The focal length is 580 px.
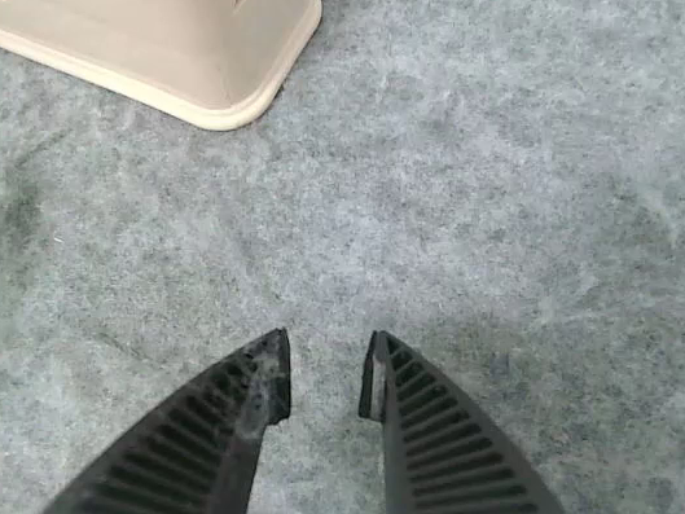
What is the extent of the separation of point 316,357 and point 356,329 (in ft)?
0.047

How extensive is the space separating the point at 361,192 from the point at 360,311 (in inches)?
1.58

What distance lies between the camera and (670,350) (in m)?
0.165

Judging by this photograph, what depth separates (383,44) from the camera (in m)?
0.211

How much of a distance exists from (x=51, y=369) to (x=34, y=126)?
87 mm

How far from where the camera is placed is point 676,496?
0.495 feet

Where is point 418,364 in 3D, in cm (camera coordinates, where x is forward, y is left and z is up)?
(12.1, -1.6, -2.2)

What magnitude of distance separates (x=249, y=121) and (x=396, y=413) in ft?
0.405

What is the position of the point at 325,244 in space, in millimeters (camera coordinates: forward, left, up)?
(182, 5, 4)

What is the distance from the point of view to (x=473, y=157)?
0.192m

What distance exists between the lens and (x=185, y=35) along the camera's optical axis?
0.165 m

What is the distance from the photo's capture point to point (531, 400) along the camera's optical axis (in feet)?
0.529

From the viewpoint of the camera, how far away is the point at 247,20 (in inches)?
6.91

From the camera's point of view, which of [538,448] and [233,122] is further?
[233,122]

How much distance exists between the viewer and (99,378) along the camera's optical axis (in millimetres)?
167

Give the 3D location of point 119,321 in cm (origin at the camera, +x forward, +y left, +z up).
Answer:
(17.4, 6.6, -1.9)

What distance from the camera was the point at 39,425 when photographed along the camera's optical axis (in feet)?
0.533

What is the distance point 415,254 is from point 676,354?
7.8 cm

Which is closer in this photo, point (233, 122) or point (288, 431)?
point (288, 431)

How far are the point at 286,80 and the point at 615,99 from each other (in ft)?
0.368
